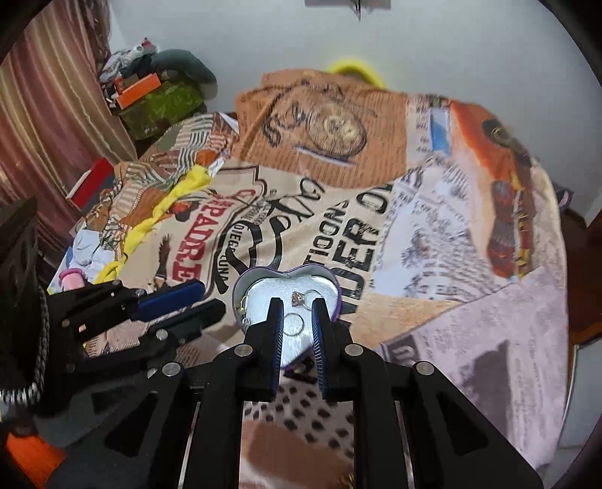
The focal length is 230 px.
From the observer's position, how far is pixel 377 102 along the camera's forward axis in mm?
469

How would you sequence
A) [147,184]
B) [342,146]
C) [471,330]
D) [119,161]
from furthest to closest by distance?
1. [119,161]
2. [147,184]
3. [342,146]
4. [471,330]

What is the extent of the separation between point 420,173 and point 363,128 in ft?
0.697

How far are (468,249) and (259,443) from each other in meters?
0.300

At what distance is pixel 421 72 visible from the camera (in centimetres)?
76.5

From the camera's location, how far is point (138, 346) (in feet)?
0.309

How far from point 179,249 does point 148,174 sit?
2.192 ft

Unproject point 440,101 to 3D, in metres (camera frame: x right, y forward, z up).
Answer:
(0.398, 0.443, 0.398)

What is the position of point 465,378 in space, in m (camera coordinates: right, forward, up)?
(0.147, 0.134, -0.111)

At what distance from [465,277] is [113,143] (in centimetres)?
189.7

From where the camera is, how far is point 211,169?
0.552 meters

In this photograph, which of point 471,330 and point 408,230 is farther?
point 408,230

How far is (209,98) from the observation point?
133.5 cm

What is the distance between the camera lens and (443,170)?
0.286 m

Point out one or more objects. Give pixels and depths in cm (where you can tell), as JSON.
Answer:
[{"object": "stone ring", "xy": [299, 299]}, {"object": "tin", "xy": [241, 286], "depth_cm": 22.3}, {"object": "plain ring", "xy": [294, 324]}]

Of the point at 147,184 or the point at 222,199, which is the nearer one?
the point at 222,199

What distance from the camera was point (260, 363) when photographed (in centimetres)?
7.4

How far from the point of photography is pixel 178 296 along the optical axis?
0.461 feet
